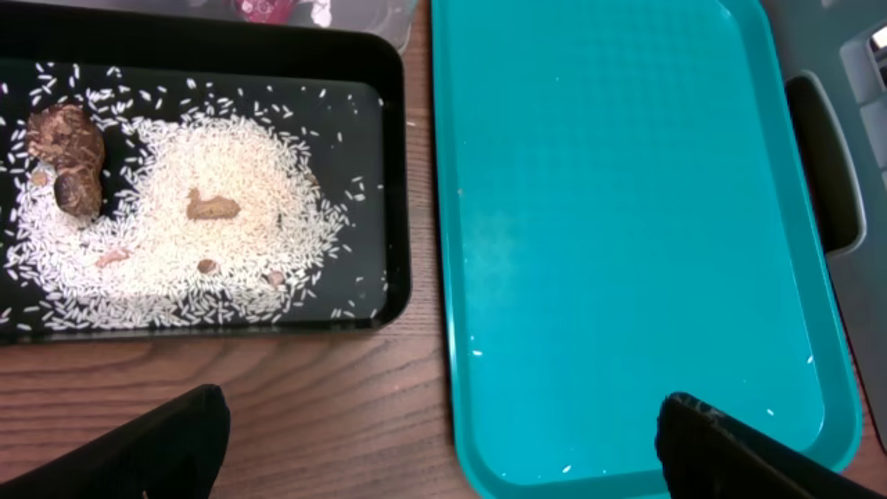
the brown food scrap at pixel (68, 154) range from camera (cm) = 24
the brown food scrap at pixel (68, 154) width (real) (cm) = 3
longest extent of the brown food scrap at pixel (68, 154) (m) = 0.07
